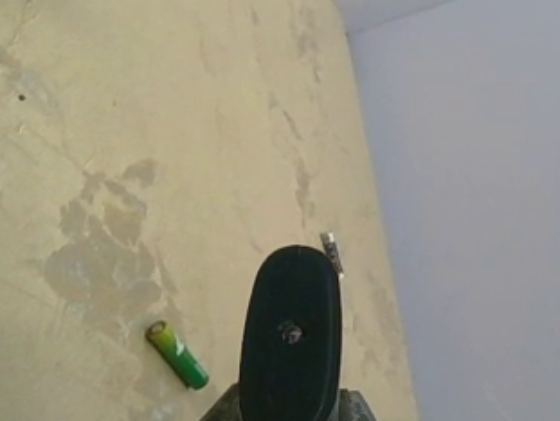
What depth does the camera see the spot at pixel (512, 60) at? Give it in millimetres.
~902 millimetres.

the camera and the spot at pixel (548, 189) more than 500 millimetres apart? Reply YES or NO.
YES.

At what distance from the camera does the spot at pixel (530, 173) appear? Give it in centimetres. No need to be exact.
~86 centimetres.

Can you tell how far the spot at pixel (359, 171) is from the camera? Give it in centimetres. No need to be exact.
~82 centimetres.

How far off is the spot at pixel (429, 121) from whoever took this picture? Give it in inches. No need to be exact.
~36 inches.

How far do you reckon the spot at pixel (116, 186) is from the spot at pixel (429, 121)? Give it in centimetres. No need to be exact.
~65 centimetres.

